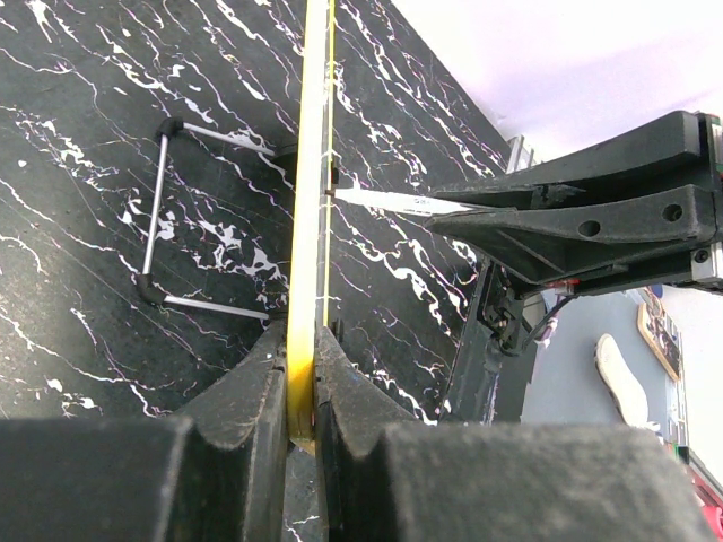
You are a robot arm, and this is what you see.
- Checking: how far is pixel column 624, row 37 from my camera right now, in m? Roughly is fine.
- It's roughly 0.68 metres from the lens.
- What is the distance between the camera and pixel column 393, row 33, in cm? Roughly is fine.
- Depth: 67 centimetres.
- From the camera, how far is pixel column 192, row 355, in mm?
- Depth: 337 millimetres.
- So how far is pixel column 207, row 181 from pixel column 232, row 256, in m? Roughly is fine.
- Approximately 0.07 metres.
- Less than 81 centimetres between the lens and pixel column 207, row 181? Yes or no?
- yes
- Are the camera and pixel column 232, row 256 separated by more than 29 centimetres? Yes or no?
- yes
